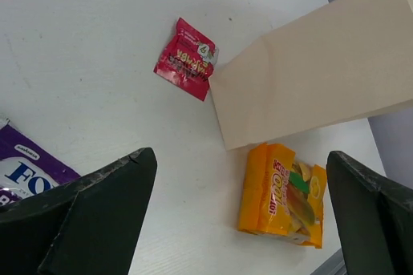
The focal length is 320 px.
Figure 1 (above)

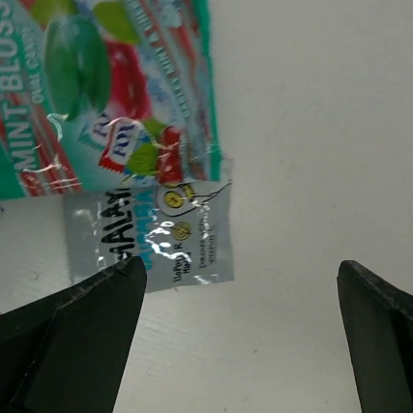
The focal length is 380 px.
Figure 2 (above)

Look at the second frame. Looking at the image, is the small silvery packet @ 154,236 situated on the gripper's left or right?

left

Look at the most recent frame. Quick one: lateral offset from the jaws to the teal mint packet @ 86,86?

left 8.0cm

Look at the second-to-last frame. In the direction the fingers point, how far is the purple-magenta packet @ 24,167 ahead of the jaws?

about 7.3cm

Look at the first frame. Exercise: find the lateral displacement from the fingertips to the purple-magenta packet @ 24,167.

left 21.3cm

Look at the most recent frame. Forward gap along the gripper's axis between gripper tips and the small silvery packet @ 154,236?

about 7.3cm

